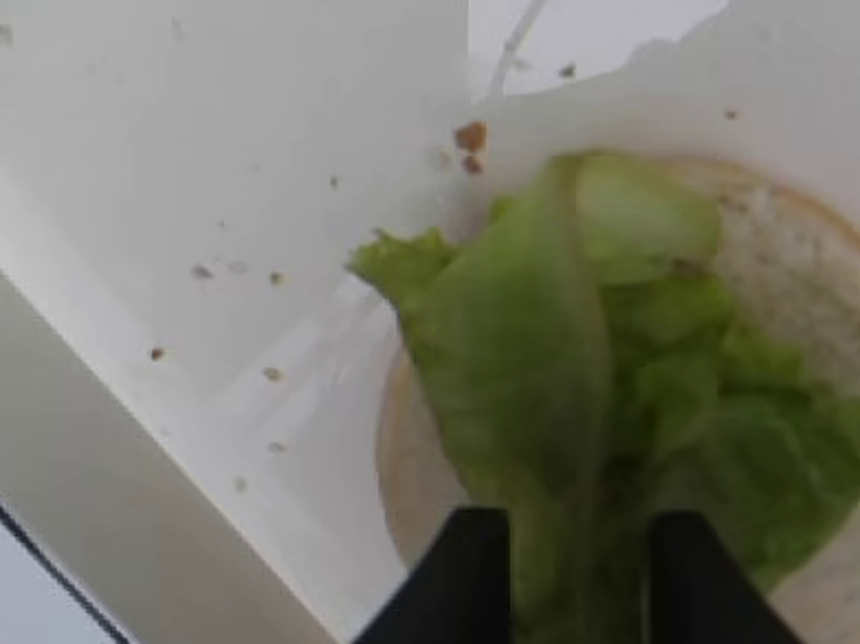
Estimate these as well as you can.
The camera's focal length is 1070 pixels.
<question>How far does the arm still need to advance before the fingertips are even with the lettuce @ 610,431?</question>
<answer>1.2 centimeters</answer>
